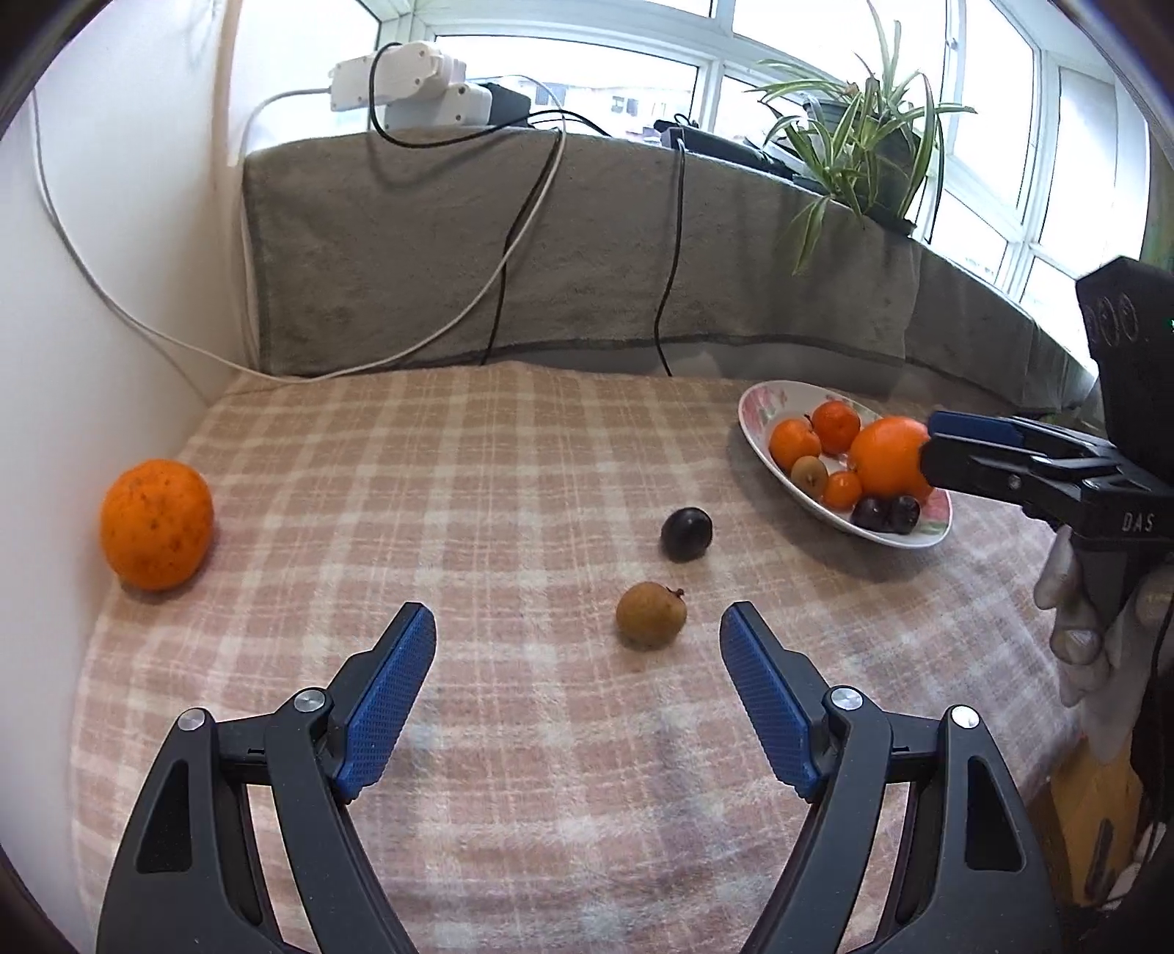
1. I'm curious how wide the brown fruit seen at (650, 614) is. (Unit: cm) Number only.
2.9
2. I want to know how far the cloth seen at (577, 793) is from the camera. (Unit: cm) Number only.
13.4
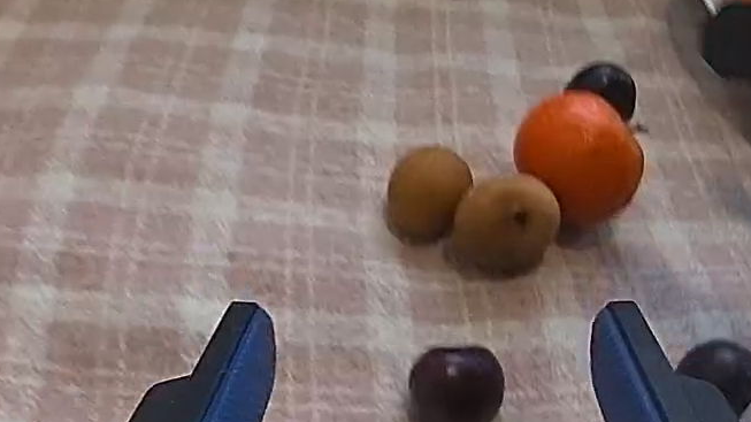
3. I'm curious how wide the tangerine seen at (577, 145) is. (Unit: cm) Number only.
4.0
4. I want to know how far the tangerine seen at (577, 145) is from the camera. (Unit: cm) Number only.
19.9
